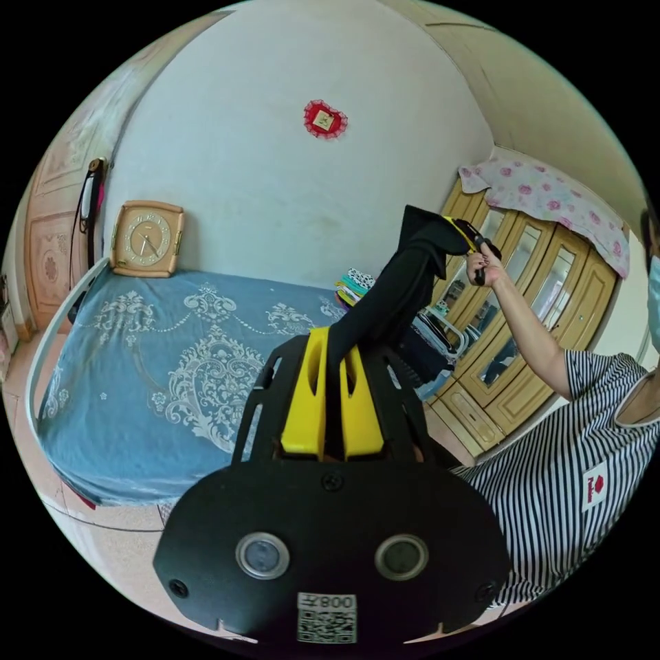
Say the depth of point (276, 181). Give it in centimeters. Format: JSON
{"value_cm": 103.5}
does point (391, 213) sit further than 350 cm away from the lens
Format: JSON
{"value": false}
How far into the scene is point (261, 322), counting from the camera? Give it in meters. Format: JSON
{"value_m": 1.065}
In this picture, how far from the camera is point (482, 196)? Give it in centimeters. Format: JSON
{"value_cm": 128.3}
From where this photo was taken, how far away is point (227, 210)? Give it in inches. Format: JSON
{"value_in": 40.7}
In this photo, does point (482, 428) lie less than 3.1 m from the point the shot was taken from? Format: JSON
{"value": true}
